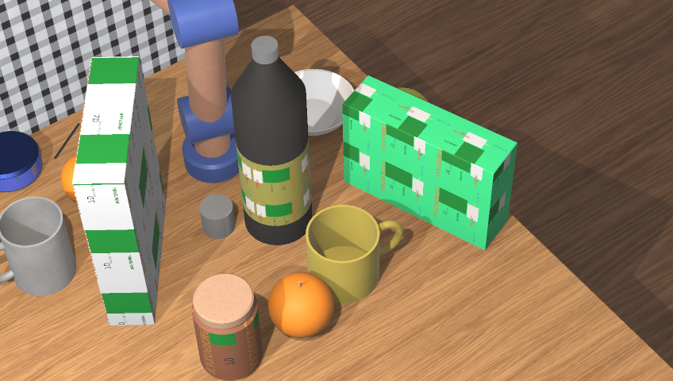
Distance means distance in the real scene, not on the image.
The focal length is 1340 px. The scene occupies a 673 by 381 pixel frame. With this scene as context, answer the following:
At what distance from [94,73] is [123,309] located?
289mm

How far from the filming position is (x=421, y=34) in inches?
125.34

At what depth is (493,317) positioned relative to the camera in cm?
163.7

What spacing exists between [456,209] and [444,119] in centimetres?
11.8

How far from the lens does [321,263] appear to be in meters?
1.604

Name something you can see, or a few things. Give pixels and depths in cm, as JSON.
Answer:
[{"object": "bottle", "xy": [272, 146], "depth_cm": 156.9}, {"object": "jar", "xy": [227, 326], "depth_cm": 149.9}]

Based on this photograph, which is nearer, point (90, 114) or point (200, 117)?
point (90, 114)

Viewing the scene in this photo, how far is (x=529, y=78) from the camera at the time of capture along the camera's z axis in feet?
10.120

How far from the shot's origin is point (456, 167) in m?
1.620

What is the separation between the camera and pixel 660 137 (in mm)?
2960

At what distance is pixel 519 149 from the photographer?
2.945 metres

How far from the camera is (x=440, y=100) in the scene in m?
3.044

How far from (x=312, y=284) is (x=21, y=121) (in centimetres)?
93.5

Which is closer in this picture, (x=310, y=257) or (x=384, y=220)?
(x=310, y=257)

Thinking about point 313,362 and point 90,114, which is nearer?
point 90,114

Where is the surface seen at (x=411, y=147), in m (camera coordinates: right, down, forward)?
(0.092, -0.053, 1.644)

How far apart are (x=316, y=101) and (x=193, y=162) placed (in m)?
0.211

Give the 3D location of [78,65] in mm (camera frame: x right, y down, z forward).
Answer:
(-448, -217, 2326)
